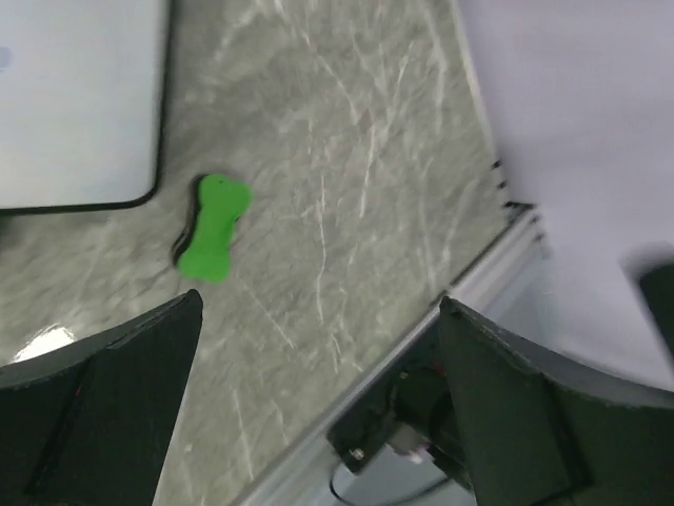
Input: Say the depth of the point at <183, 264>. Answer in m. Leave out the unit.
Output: 0.275
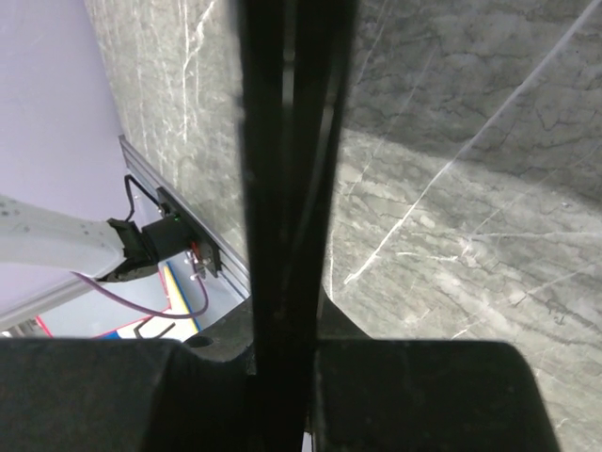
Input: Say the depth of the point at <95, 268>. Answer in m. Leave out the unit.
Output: 0.473
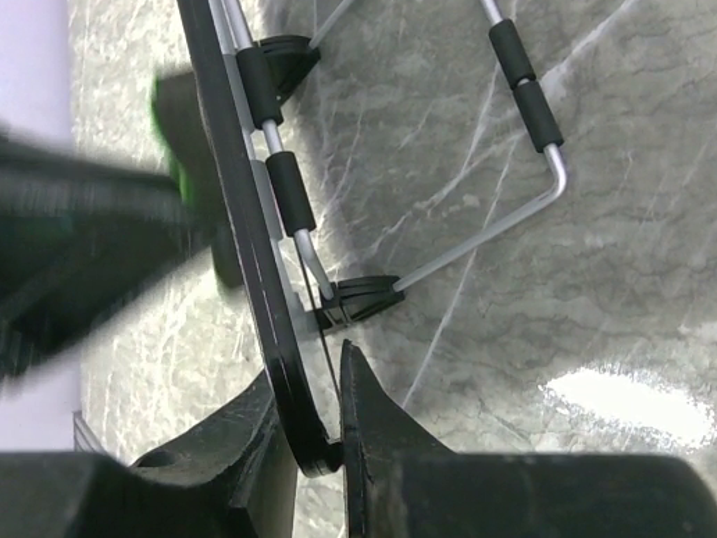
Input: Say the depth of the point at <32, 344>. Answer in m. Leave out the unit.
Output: 0.170
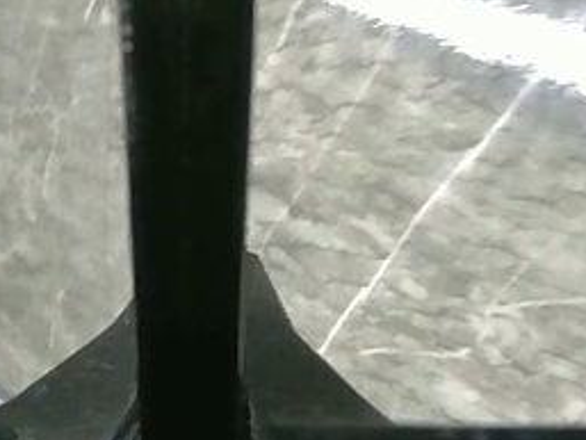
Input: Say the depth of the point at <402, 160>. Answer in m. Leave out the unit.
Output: 0.286
